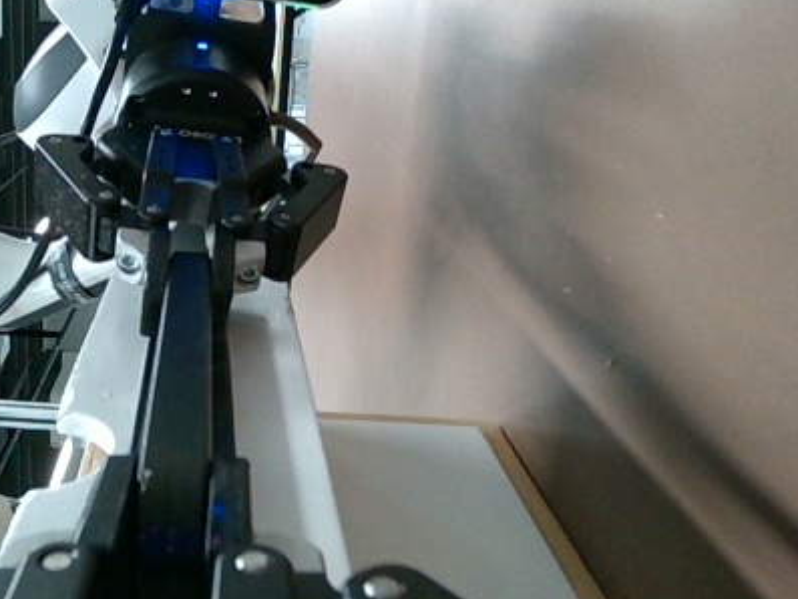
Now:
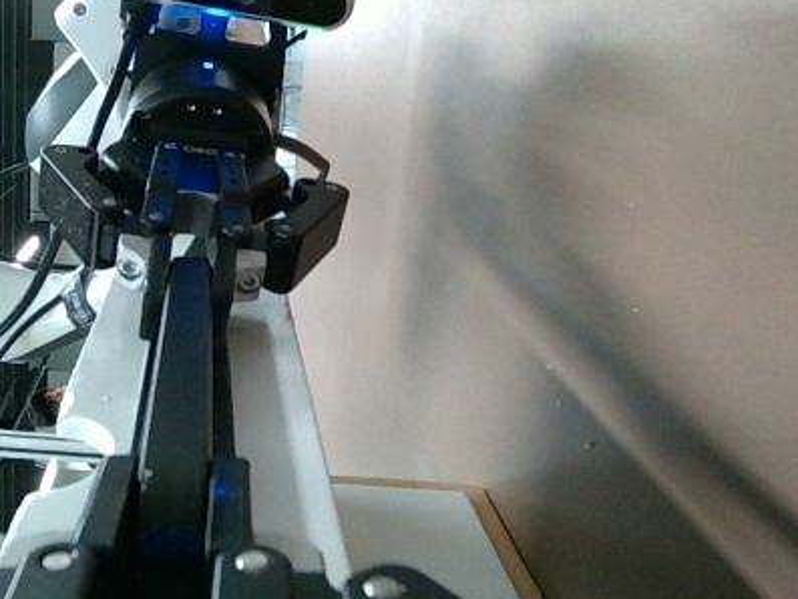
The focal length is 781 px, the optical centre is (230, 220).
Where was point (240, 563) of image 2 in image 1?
on the gripper
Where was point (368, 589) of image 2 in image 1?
on the gripper
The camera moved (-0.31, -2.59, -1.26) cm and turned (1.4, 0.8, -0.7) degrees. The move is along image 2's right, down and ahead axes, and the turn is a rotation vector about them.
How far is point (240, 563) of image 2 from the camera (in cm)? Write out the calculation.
In image 1: it moves with the camera, so can't triangulate
Depth ~ 11.7 cm
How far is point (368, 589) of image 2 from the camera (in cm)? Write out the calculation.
In image 1: it moves with the camera, so can't triangulate
Depth ~ 10.9 cm
